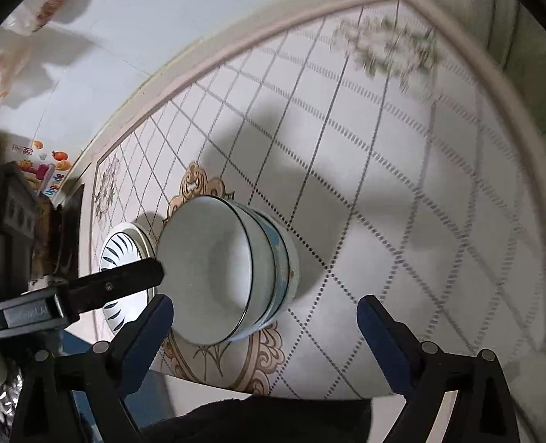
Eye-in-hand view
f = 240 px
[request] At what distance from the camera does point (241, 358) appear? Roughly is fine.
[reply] 24 cm
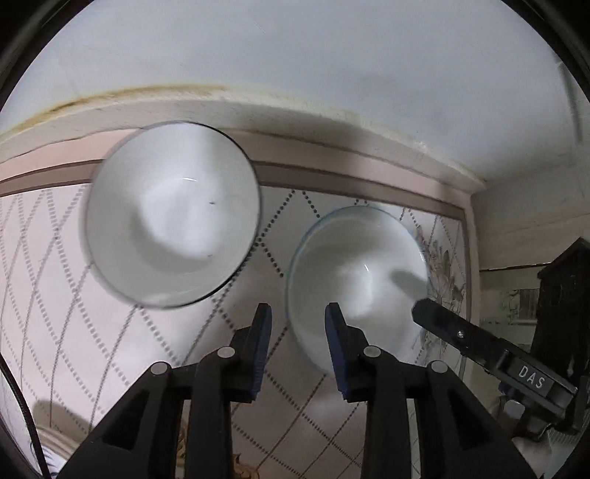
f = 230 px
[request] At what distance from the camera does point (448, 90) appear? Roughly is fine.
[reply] 13 cm
